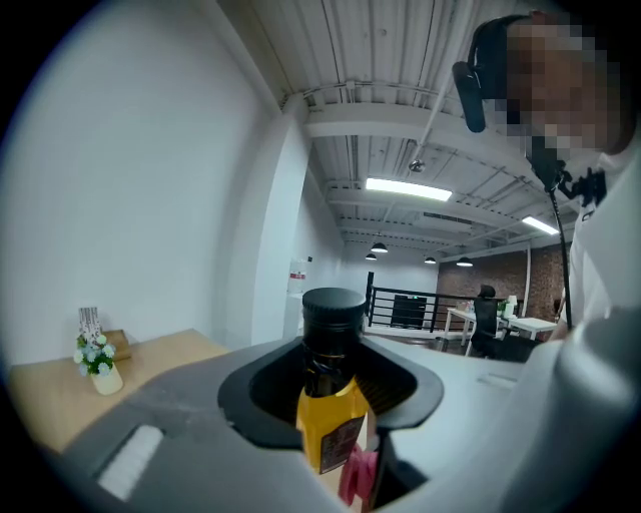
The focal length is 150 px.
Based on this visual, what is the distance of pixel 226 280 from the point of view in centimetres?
99.0

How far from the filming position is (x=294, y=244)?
2149 millimetres

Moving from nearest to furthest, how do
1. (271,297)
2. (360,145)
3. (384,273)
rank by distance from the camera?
(271,297) → (360,145) → (384,273)

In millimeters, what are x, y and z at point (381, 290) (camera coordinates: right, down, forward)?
(1193, 664, 2961)

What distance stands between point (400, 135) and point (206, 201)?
69.76 inches

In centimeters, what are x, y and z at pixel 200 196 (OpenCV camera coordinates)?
(-70.7, -35.4, 70.0)

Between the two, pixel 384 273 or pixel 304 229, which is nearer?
pixel 304 229

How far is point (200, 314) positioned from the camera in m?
0.77

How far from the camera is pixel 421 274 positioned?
434.4cm

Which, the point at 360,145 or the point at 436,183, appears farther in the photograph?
the point at 436,183

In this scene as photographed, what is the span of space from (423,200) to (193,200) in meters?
3.56

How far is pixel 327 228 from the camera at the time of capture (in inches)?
143.43

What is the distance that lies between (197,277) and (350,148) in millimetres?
2377

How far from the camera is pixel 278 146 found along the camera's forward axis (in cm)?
103.7

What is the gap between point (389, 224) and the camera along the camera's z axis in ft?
14.09

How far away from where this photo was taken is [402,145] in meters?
1.63

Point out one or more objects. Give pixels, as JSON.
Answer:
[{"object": "bottle", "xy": [330, 428]}]

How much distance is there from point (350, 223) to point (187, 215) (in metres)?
4.26
